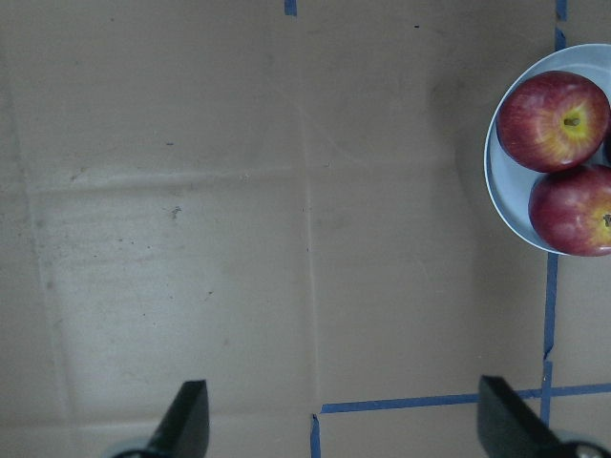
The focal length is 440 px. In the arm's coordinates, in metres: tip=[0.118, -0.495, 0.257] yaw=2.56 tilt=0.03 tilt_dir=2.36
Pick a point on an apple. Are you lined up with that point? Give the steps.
Apple: at (552, 121)
Spot straight below the gripper: (313, 261)
Error right in the picture ≈ 0.179 m
Error up in the picture ≈ 0.115 m
Picture right, in the arm's axes = (cos(yaw), sin(yaw)) = (cos(2.56), sin(2.56)) = (-0.836, 0.549)
Picture up, in the arm's axes = (-sin(yaw), cos(yaw)) = (-0.549, -0.836)
Move = error right × picture right + error up × picture up = 0.179 × (-0.836, 0.549) + 0.115 × (-0.549, -0.836) = (-0.213, 0.002) m
Target = tip + move = (0.118, -0.495) + (-0.213, 0.002) = (-0.095, -0.493) m
Length of the move = √((-0.213)² + 0.002²) = 0.213 m
Lined up (within 0.02 m)? 0.213 ≥ 0.02, so no
